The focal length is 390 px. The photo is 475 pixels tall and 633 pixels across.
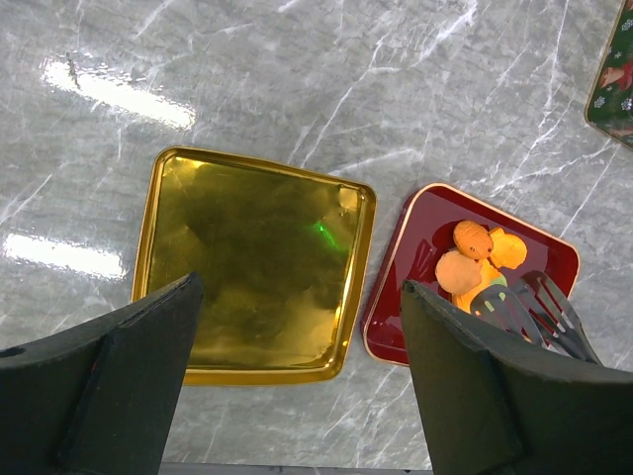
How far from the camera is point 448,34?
1.103ft

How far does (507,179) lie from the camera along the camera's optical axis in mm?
390

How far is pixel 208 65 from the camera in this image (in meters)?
0.272

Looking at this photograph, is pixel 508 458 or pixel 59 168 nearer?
pixel 508 458

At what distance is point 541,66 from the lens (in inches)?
14.94

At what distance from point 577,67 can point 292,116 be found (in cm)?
31.6

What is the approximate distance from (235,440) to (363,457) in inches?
5.38

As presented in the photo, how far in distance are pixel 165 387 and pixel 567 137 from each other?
0.457m

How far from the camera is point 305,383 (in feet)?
1.137

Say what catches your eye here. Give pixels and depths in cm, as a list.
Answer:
- red tray [390,325]: 36.4 cm
- cookies [473,259]: 35.7 cm
- gold tray [252,262]: 30.8 cm

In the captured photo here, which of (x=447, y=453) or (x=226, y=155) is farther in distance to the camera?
(x=226, y=155)

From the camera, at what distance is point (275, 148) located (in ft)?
0.984

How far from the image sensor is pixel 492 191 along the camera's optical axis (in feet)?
1.262

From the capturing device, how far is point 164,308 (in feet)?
0.376

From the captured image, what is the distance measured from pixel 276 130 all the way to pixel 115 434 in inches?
9.73

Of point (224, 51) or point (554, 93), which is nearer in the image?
point (224, 51)

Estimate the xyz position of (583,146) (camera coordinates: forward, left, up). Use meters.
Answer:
(0.420, -0.294, 0.102)

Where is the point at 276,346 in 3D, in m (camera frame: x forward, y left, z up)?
(0.328, 0.033, -0.091)
